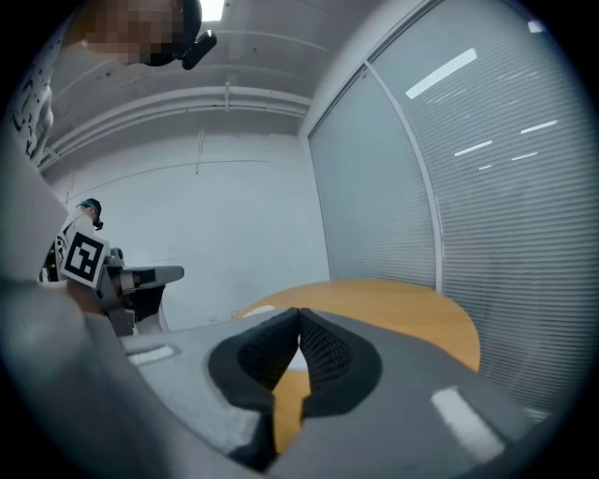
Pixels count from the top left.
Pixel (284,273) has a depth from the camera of 164.3 centimeters.
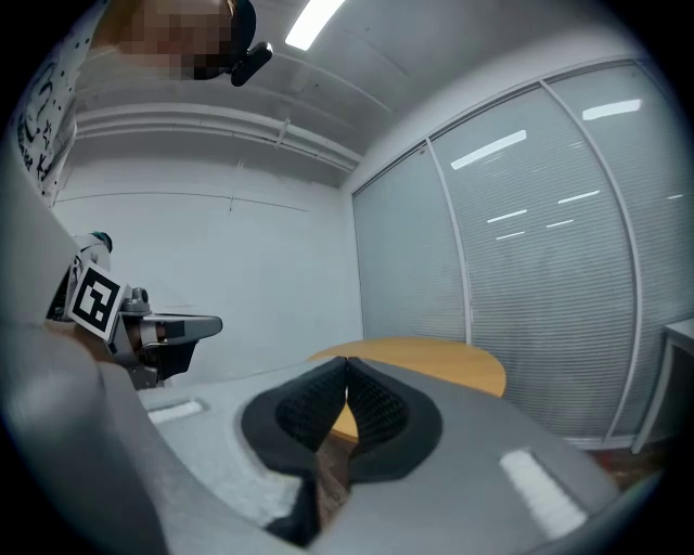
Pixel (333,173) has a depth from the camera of 230.2 centimeters.
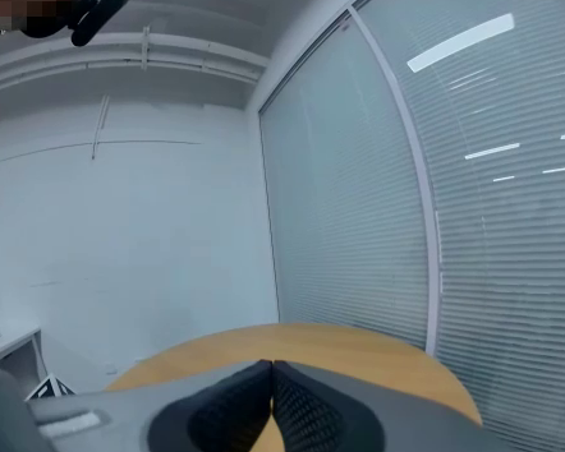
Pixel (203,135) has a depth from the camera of 171.1 centimeters.
